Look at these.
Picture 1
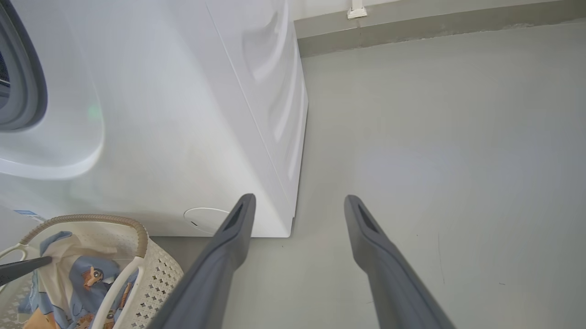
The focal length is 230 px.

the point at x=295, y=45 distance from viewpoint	19.0 inches.
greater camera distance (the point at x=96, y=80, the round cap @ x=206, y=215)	The round cap @ x=206, y=215.
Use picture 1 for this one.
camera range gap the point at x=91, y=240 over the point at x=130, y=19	10.3 inches.
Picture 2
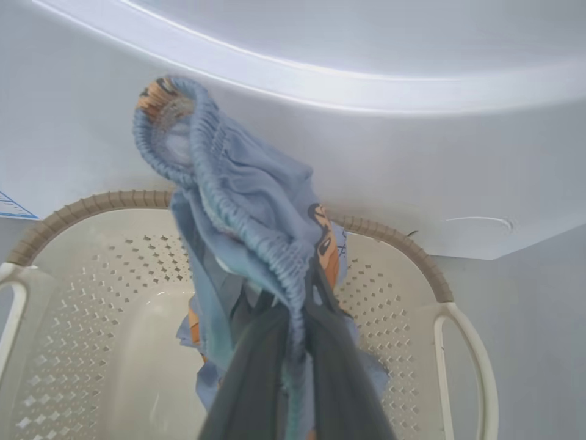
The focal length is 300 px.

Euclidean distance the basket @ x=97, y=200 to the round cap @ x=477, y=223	12.6 inches.
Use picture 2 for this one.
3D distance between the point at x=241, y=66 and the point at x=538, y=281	18.8 inches.
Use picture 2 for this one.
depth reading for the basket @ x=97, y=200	7.8 inches.
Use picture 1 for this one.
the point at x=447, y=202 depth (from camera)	14.1 inches.
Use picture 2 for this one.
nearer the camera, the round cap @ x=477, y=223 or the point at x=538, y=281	The round cap @ x=477, y=223.
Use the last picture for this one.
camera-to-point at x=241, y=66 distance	6.0 inches.
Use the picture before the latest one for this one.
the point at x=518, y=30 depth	24.6 inches.
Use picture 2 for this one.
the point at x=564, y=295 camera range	15.9 inches.
